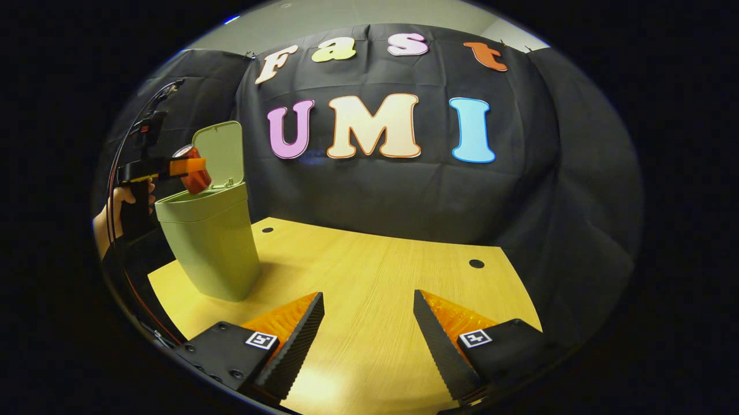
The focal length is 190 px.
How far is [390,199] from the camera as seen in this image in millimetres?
672

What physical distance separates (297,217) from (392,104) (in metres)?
0.667

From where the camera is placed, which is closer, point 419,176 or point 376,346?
point 376,346

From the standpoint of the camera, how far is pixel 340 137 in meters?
0.627

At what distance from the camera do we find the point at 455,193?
595mm

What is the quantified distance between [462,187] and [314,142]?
0.583 meters

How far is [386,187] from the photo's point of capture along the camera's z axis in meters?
0.659

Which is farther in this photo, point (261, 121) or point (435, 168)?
point (261, 121)

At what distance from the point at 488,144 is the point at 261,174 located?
3.170 ft

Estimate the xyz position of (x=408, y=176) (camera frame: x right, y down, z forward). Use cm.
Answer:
(14.7, -19.2, 62.0)

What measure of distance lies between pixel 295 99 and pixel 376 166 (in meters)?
0.512

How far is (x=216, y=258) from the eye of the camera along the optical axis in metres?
0.274

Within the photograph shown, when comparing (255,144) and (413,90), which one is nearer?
(413,90)

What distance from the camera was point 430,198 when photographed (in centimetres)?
62.9

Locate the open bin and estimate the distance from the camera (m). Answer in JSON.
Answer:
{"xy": [209, 242], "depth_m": 0.256}

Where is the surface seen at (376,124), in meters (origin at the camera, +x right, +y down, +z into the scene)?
(0.037, -0.399, 0.576)

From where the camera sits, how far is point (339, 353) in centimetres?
25.5

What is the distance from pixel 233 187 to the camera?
30.6cm
